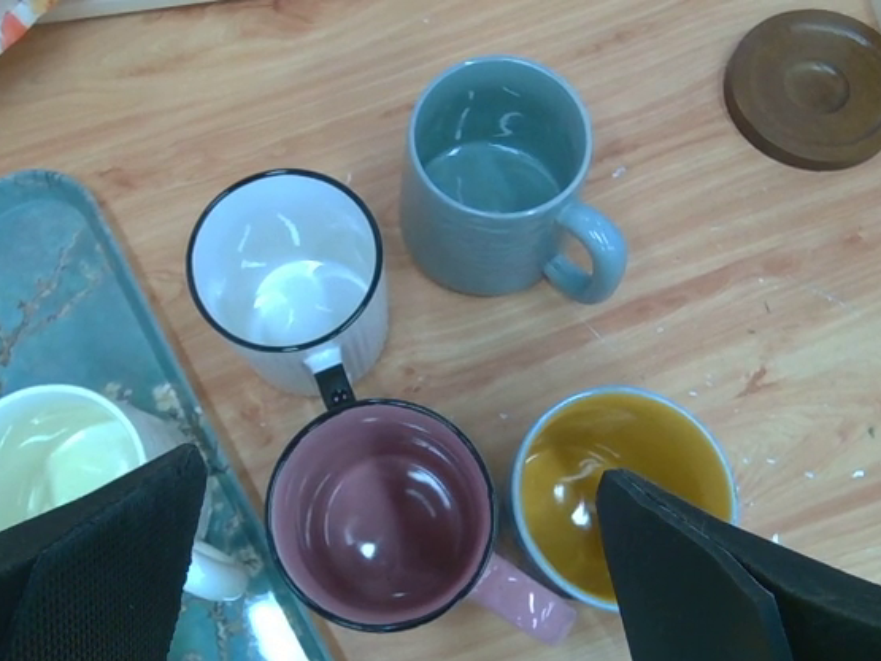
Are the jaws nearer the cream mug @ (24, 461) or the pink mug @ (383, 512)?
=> the pink mug
